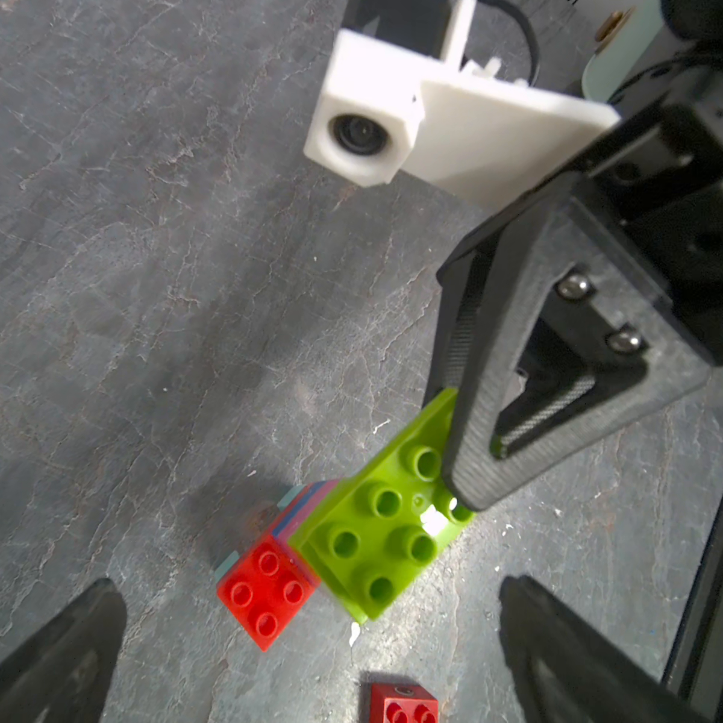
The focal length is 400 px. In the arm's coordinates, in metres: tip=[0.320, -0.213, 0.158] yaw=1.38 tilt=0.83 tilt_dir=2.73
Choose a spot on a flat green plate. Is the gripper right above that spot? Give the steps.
Flat green plate: pixel (381, 538)
Spot straight below the gripper: (261, 554)
Offset right in the image ≈ 0.025 m
Offset up in the image ≈ 0.010 m
Image right, in the arm's axes = (cos(yaw), sin(yaw)) = (cos(1.38), sin(1.38)) = (0.190, 0.982)
Image up, in the arm's axes = (-sin(yaw), cos(yaw)) = (-0.982, 0.190)
Move = offset right · image right + offset up · image up = 0.025 · (0.190, 0.982) + 0.010 · (-0.982, 0.190) = (-0.005, 0.026) m
New position = tip + move = (0.320, -0.213) + (-0.005, 0.026) = (0.315, -0.187) m
Distance to move = √((-0.005)² + 0.026²) = 0.026 m
Lined up (within 0.02 m)? 0.026 ≥ 0.02, so no
